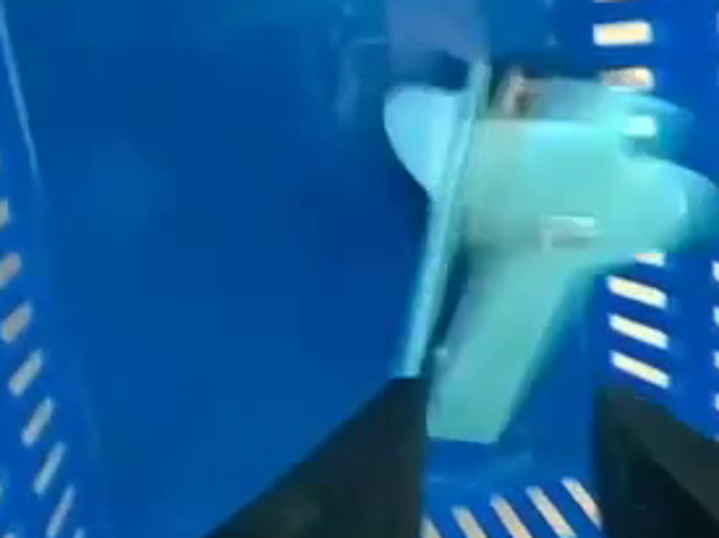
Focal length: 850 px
How far back from the lens is the spot at pixel (411, 479)?

0.087 meters

Looking at this photo, what's the depth of the spot at pixel (414, 262)?

0.150 meters

How far into the scene is the spot at pixel (490, 50), counting from the camera?

0.144 meters

The spot at pixel (69, 231) to the spot at pixel (207, 398), how far?

0.035 meters

Find the distance between the spot at pixel (411, 479) and the spot at pixel (414, 262).

0.067 meters

The spot at pixel (343, 487) to the spot at pixel (631, 453), how far?

0.031 meters

